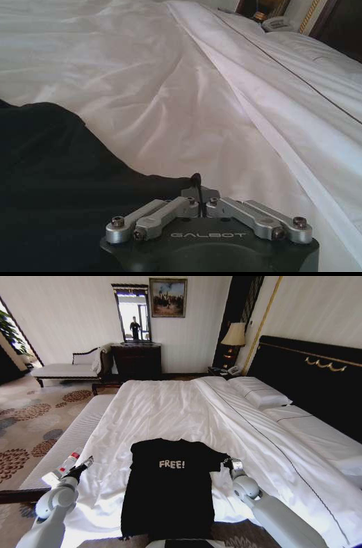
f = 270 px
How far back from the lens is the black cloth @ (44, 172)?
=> 26.6 centimeters
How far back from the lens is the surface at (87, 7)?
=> 82.4 centimeters
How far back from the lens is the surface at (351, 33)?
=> 148.9 centimeters
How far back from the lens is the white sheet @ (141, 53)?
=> 63.5 centimeters
